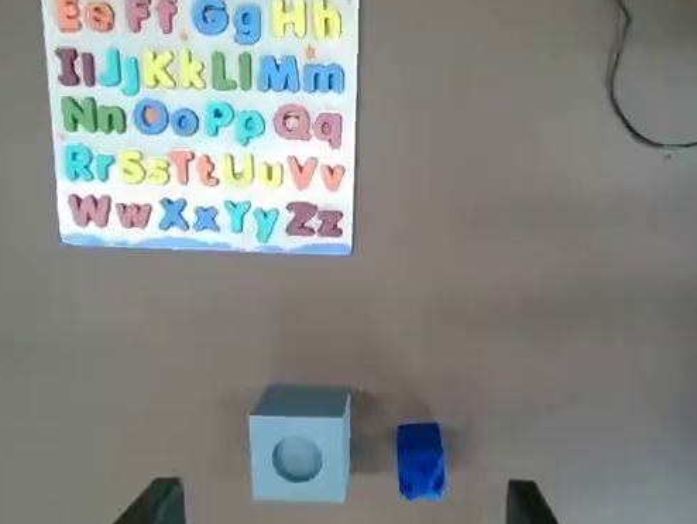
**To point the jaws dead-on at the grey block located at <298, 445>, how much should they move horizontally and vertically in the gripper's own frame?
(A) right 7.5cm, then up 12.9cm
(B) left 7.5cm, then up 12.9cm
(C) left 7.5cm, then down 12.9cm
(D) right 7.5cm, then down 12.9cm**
C

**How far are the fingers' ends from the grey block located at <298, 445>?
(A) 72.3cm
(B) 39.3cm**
B

